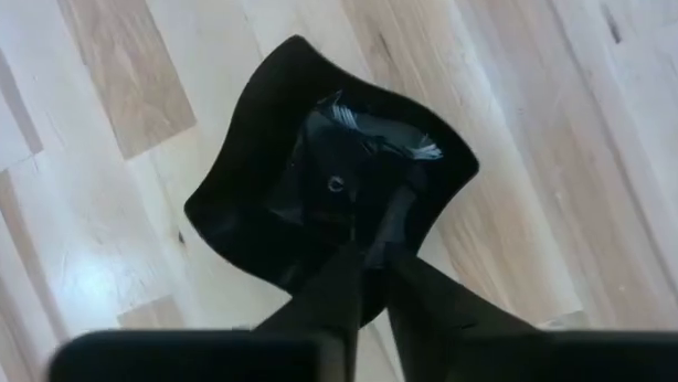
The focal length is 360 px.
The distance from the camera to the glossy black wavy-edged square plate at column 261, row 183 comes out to 17 cm.
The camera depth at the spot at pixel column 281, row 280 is 17 cm.
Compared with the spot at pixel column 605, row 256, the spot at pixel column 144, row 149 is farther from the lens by 3 cm.
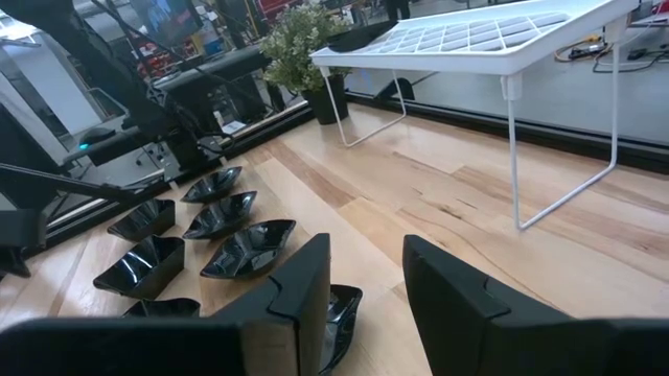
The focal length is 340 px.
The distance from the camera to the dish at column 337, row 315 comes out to 25 cm.
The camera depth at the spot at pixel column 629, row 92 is 232 cm.
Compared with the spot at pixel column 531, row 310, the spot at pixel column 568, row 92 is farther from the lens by 244 cm.
